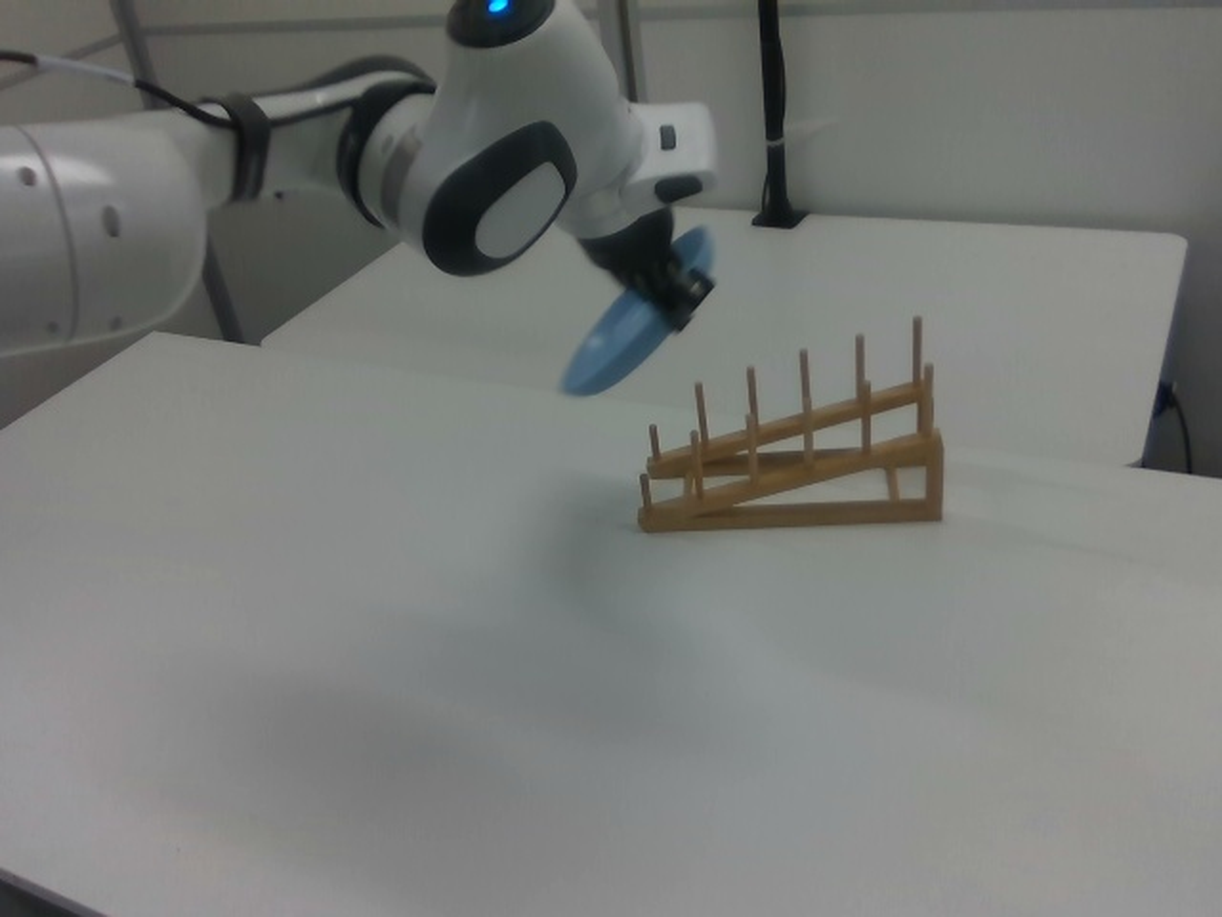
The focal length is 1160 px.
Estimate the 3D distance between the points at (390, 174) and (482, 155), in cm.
6.3
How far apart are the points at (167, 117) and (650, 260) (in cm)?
35.5
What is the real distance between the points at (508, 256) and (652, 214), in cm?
14.4
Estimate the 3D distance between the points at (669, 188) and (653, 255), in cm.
7.5
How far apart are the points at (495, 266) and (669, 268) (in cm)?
18.1
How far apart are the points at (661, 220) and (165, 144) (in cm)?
36.8
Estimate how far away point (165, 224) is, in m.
0.570
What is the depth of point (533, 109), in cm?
70.2
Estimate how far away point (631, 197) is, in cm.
79.2
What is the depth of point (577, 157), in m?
0.747
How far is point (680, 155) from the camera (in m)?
0.789
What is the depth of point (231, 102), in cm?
70.5
